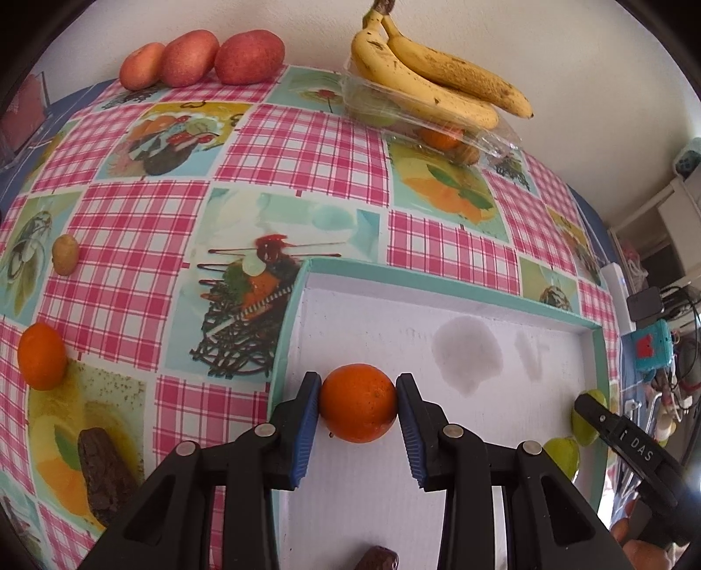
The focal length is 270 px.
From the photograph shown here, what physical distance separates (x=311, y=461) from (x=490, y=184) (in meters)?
0.295

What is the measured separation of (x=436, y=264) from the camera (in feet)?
0.583

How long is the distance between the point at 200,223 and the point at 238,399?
0.347ft

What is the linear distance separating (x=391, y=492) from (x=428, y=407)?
7.1 centimetres

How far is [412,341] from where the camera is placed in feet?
0.502

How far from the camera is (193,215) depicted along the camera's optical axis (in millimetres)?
139

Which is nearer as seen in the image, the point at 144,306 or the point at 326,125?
the point at 144,306

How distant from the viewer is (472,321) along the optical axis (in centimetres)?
17.0

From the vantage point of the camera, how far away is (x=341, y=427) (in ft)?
0.332

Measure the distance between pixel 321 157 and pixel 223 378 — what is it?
6.46 inches

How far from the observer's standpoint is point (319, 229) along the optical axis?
159 mm

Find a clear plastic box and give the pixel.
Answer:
(394, 115)

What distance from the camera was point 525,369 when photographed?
0.571 ft

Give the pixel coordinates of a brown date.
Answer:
[105, 474]

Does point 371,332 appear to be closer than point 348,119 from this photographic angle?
Yes

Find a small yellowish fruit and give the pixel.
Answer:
(65, 253)

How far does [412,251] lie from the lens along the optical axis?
17.5 centimetres

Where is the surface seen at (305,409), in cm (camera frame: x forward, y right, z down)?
(8.6, -1.7, 3.4)

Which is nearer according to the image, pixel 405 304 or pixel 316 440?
pixel 316 440

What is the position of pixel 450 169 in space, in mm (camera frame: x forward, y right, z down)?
(224, 92, -135)
